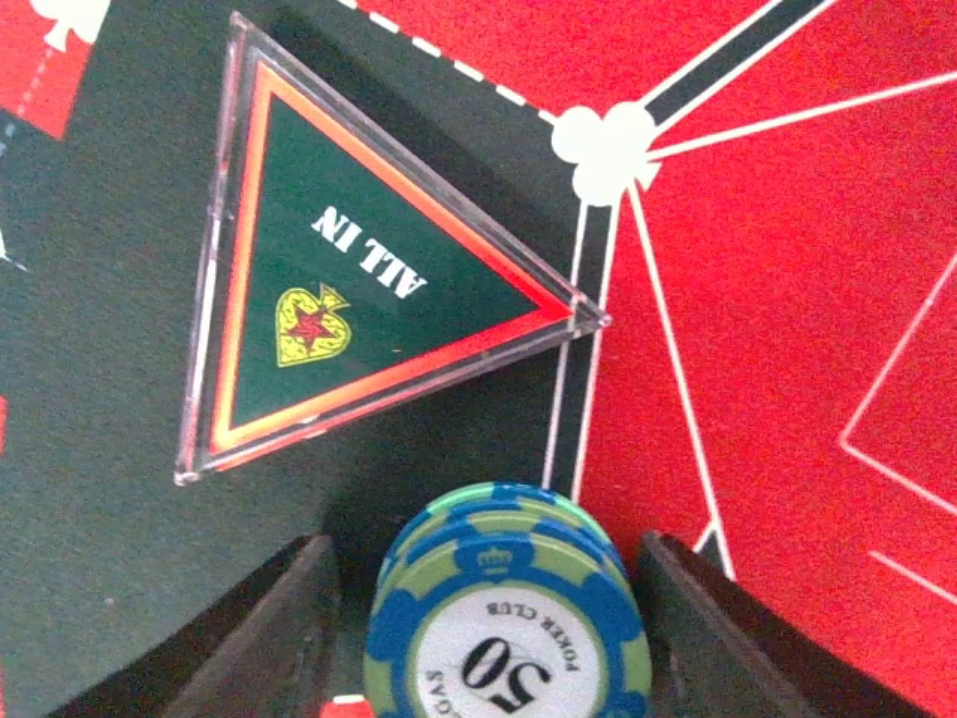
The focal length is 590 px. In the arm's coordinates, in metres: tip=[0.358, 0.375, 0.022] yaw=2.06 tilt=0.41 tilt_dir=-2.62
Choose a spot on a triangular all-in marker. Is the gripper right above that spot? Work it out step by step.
Triangular all-in marker: at (361, 290)
Going straight down, the gripper lands at: (485, 569)
Error right in the image ≈ -0.019 m
Error up in the image ≈ 0.045 m
Image right, in the arm's axes = (cos(yaw), sin(yaw)) = (cos(2.06), sin(2.06)) = (-0.470, 0.883)
Image up, in the arm's axes = (-sin(yaw), cos(yaw)) = (-0.883, -0.470)
Move = error right · image right + error up · image up = -0.019 · (-0.470, 0.883) + 0.045 · (-0.883, -0.470) = (-0.031, -0.038) m
Goal = tip + move = (0.358, 0.375) + (-0.031, -0.038) = (0.327, 0.337) m
Distance to move = √((-0.031)² + (-0.038)²) = 0.049 m
Lined up (within 0.02 m)? 0.049 ≥ 0.02, so no
